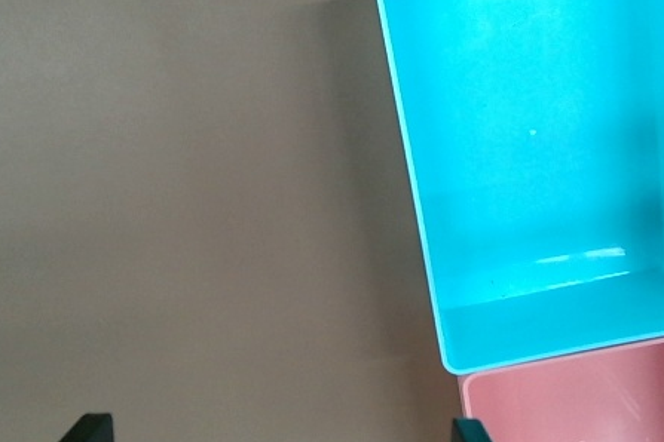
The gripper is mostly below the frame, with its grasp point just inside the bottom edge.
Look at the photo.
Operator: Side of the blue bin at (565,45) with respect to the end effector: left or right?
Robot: right
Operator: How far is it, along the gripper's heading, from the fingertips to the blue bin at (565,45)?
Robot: approximately 348 mm
